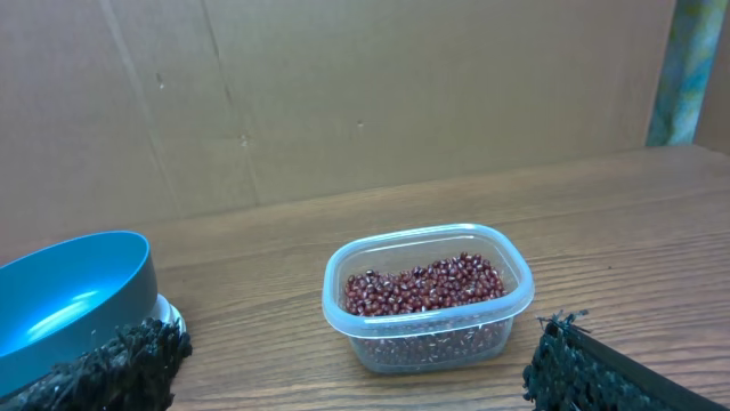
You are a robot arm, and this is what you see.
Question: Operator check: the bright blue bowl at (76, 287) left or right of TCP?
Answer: To center on the bright blue bowl, the arm must translate left.

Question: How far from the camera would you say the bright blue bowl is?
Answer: The camera sees the bright blue bowl at a depth of 37.5 centimeters.

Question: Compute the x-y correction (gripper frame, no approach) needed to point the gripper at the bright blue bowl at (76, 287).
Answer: The alignment correction needed for the bright blue bowl at (76, 287) in gripper coordinates is 29.3 centimeters left and 16.2 centimeters down.

